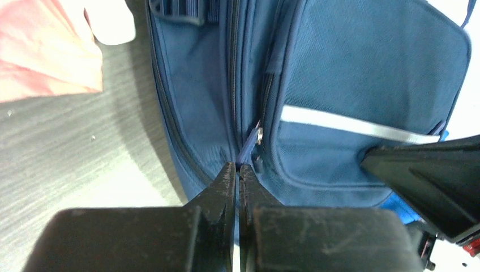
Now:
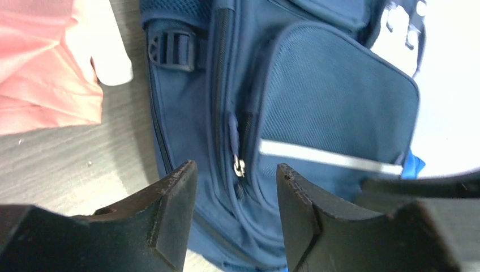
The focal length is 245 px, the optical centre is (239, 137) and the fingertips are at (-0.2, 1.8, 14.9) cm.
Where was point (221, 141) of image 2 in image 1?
[238, 106]
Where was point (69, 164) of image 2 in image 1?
[70, 139]
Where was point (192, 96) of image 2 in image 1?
[202, 56]
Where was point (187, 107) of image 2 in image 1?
[197, 69]
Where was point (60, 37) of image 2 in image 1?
out of view
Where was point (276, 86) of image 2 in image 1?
[303, 40]
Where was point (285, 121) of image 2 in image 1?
[312, 84]
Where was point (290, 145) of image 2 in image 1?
[316, 111]
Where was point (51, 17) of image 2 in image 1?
out of view
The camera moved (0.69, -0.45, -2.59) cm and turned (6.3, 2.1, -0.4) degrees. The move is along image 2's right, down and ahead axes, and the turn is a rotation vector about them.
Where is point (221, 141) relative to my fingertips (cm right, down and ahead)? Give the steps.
Match in image 1: (238, 106)
Lens distortion: small
With the camera's turn undone = (238, 106) rotated by (-6.3, -2.1, 0.4) degrees = (229, 133)
Shift in x = 229 - 221 = 8 px, too small to triangulate
Depth ≈ 17.8 cm
Right of the camera = (x - centre x) × depth / focal length = (221 - 239) × 17.8 / 245 = -1.3 cm
Down from the camera = (y - centre y) × depth / focal length = (141 - 137) × 17.8 / 245 = 0.3 cm
Offset = (right, down, depth) - fingertips = (-1.3, 0.3, 17.8) - (-0.2, 1.8, 14.9) = (-1.1, -1.5, 2.9) cm
Would closing now pinch that exact spot? no
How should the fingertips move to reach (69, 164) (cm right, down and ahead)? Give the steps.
Match in image 1: (70, 139)
Lens distortion: small
With the camera's turn undone = (70, 139) rotated by (-6.3, -2.1, 0.4) degrees = (55, 165)
Shift in x = 55 - 69 = -14 px
Pixels from centre = 55 - 239 = -184 px
Depth = (focal length × move right - pixels from centre × move ahead) / shift = (245 × 0.69 - (-184) × (-2.59)) / (-14) = (169.05 - 476.56) / (-14) = -307.51 / (-14) = 22.0 cm
Right of the camera = (x - centre x) × depth / focal length = (69 - 239) × 22.0 / 245 = -15.3 cm
Down from the camera = (y - centre y) × depth / focal length = (164 - 137) × 22.0 / 245 = 2.4 cm
Offset = (right, down, depth) - fingertips = (-15.3, 2.4, 22.0) - (-0.2, 1.8, 14.9) = (-15.1, 0.6, 7.1) cm
Would closing now pinch that exact spot? no
